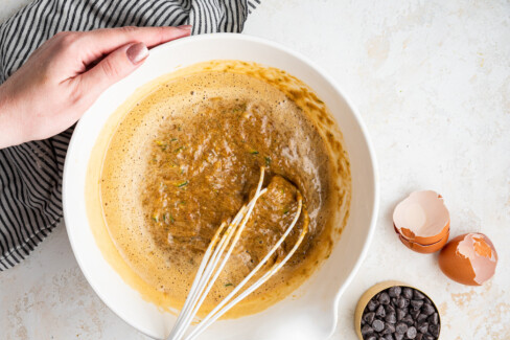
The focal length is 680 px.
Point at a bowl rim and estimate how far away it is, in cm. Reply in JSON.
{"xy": [366, 142], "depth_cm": 47.4}
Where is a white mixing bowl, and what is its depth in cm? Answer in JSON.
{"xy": [317, 291], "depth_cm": 52.1}
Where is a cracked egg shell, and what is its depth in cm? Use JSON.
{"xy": [422, 222], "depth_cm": 56.3}
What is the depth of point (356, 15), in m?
0.561
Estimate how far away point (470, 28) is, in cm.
56.7
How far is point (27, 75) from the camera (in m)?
0.469
